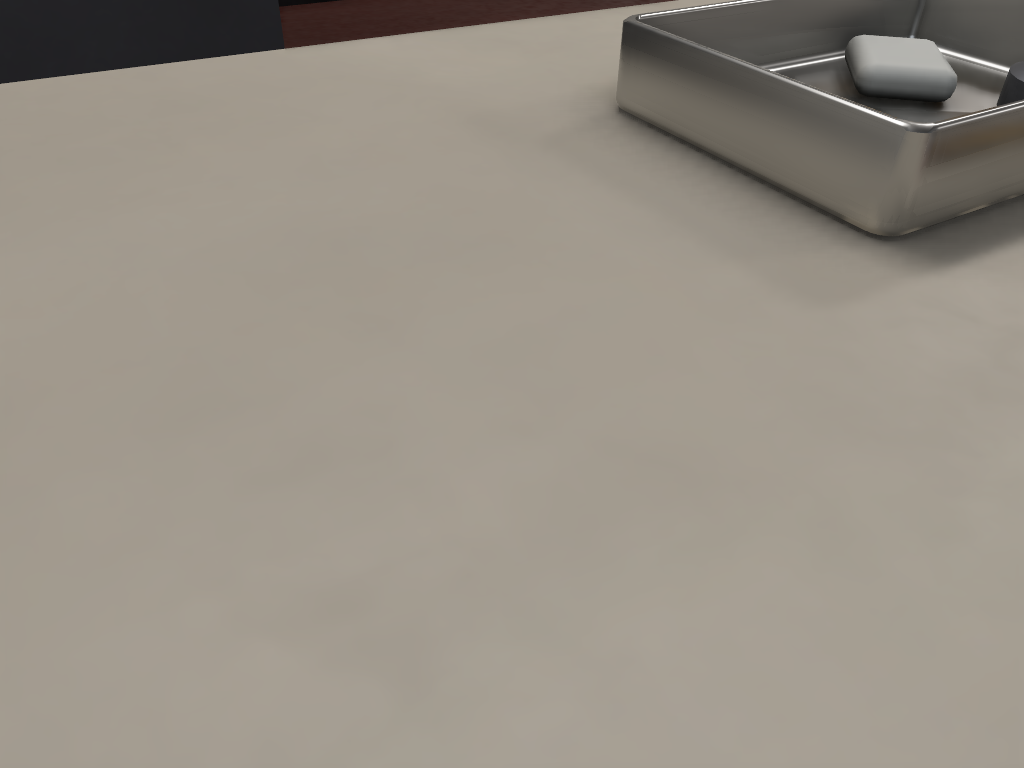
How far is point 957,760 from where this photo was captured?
6.16 inches

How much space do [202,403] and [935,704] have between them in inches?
7.66

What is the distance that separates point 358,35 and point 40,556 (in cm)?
343.6

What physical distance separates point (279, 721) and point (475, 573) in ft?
0.169

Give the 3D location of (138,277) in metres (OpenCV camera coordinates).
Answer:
(-0.130, -0.037, 0.292)

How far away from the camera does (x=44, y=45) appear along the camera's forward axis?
1472mm

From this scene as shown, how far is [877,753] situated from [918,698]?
17 millimetres

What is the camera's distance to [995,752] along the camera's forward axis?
0.158 m

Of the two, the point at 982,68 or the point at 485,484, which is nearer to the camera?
the point at 485,484

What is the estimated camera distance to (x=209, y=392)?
0.241 m

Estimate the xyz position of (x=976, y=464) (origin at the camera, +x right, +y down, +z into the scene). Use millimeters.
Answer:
(124, 21, 223)

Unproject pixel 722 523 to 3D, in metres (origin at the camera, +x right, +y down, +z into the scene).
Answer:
(0.051, 0.034, 0.204)

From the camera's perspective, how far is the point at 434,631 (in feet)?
0.581

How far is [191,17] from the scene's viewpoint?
61.52 inches

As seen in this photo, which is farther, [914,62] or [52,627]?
[914,62]

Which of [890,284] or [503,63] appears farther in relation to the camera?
[503,63]

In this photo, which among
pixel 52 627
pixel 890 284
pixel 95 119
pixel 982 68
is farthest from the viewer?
pixel 982 68

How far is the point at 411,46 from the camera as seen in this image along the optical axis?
1.727 feet

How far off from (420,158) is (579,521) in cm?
23.2

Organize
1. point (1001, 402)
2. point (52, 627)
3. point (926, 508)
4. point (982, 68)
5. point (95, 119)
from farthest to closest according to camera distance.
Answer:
point (982, 68) → point (95, 119) → point (1001, 402) → point (926, 508) → point (52, 627)

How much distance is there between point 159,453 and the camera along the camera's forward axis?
0.220 m

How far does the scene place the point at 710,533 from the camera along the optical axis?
7.92 inches
